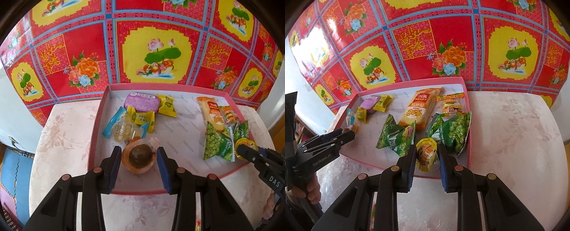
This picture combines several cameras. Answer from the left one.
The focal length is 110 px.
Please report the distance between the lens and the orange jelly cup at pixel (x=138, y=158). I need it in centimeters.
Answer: 11.5 centimeters
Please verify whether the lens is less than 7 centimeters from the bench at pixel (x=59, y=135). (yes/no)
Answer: No
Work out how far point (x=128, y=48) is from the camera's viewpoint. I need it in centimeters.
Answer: 13.6 centimeters
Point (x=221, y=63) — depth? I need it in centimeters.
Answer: 14.7 centimeters
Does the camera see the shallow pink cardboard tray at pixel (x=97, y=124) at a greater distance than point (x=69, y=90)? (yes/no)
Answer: No
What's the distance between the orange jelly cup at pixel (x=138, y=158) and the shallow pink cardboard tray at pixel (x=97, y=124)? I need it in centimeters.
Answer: 7.0 centimeters
